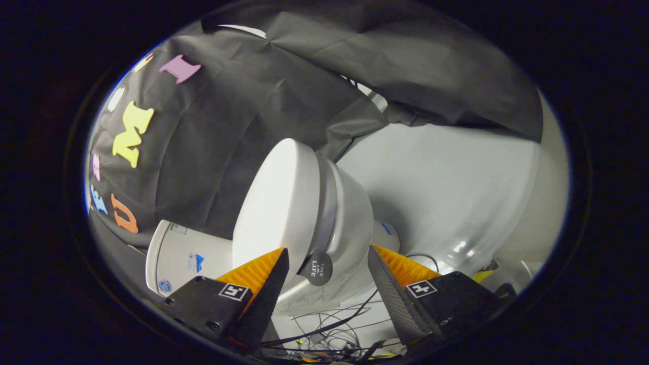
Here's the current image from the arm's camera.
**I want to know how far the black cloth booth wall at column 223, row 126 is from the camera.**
0.701 meters

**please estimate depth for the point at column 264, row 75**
0.640 meters

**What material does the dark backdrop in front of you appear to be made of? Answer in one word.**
Fabric

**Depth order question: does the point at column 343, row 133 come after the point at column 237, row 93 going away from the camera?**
yes

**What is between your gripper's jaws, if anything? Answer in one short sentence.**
A rounded white object with a grey band is between your jaws.

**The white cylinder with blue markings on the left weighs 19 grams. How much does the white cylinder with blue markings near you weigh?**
19 grams

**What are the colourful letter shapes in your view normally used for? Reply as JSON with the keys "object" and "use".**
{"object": "colourful letter shapes", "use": "spelling out words or decorating"}

